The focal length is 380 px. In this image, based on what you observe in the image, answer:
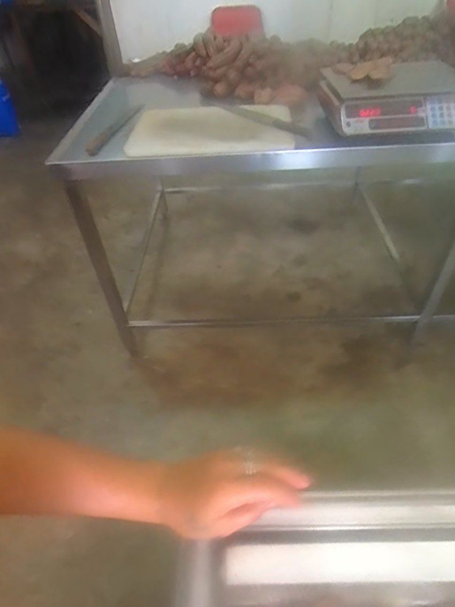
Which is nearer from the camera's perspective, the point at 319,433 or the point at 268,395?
the point at 319,433

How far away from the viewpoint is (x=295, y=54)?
1.37 metres

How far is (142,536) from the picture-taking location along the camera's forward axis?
114.9cm

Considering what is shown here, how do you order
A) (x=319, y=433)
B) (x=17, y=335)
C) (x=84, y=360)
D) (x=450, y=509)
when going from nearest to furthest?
(x=450, y=509)
(x=319, y=433)
(x=84, y=360)
(x=17, y=335)

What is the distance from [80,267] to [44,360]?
22.57 inches

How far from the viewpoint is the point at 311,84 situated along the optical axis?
4.367 feet

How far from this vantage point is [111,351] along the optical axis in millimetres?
1614

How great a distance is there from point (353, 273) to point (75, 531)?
1555 millimetres

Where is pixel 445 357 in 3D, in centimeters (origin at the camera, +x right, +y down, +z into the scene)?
(85.6, 21.4, 150.2)

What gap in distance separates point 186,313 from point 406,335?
96.9cm

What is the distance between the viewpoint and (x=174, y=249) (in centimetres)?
214.6

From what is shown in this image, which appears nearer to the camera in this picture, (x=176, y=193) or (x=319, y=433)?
(x=319, y=433)

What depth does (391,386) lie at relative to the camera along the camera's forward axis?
140.6 centimetres

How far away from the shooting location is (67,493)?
1.058ft

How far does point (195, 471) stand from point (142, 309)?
1530mm

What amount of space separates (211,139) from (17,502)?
972 mm

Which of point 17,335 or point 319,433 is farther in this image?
point 17,335

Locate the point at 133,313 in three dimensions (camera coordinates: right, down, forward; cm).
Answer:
(-44.5, 4.9, 180.9)

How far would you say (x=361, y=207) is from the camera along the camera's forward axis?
2.20 metres

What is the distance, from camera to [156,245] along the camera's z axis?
2.11 meters

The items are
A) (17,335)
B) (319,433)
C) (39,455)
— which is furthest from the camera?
(17,335)

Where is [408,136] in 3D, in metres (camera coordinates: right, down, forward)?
(0.470, -0.433, 0.991)

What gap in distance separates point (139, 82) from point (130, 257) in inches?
36.24
